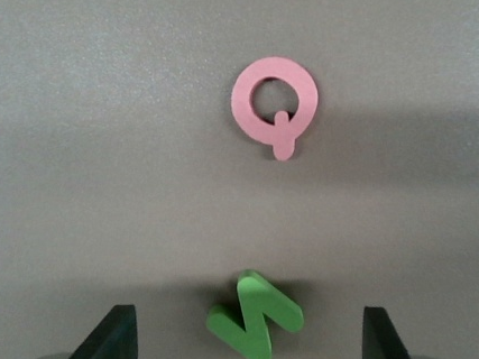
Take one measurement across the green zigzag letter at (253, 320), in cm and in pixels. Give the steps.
Real size ≈ 3.1 cm
Opposite edges: (233, 347), (278, 291)
Size in pixels = √((278 - 233)² + (347 - 291)²) = 72 px
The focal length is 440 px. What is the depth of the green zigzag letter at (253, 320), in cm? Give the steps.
Distance from the camera = focal length · real size / size in pixels = 440 · 3.1 / 72 = 18.9 cm
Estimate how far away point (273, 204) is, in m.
0.179
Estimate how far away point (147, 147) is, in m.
0.177
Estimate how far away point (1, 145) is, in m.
0.177
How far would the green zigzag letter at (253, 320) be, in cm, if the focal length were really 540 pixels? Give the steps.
Distance from the camera = focal length · real size / size in pixels = 540 · 3.1 / 72 = 23.2 cm
